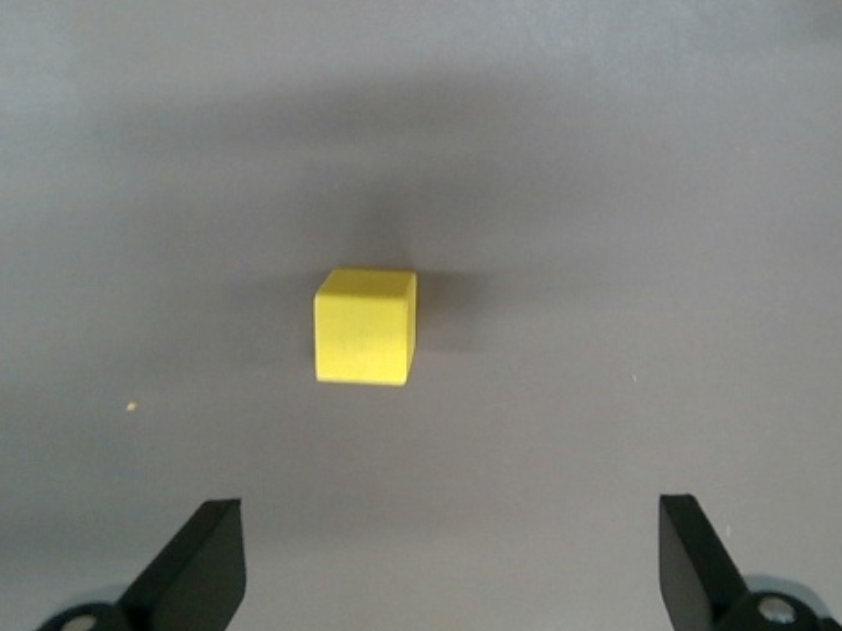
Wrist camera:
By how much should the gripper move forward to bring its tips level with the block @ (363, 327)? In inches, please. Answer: 8.3
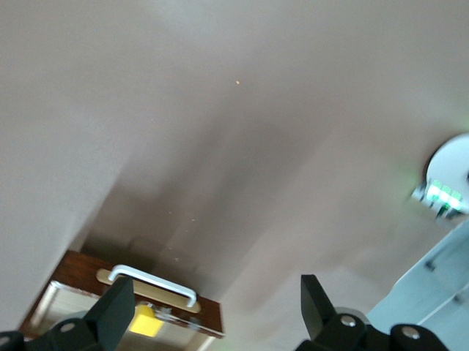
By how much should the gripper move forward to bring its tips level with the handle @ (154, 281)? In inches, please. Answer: 13.4
